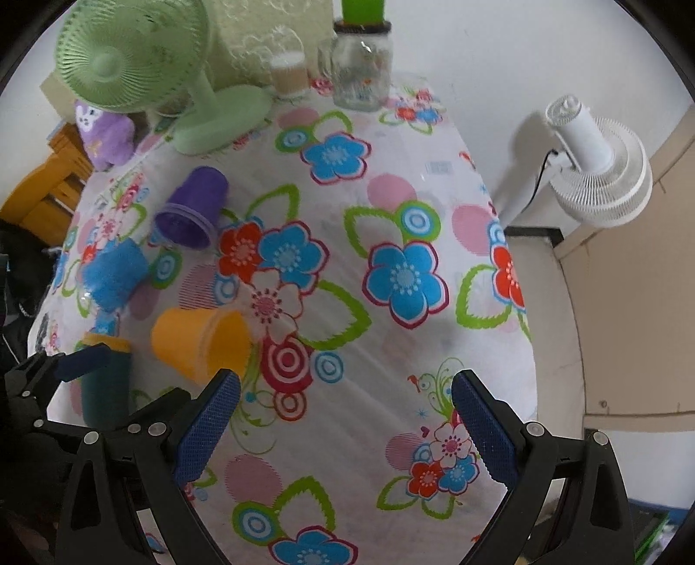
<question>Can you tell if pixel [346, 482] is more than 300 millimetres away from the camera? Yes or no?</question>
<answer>No.</answer>
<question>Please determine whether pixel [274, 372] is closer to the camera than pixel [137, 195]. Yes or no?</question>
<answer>Yes.</answer>
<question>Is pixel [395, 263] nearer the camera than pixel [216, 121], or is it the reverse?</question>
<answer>Pixel [395, 263].</answer>
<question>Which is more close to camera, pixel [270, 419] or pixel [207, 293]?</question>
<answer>Pixel [270, 419].</answer>
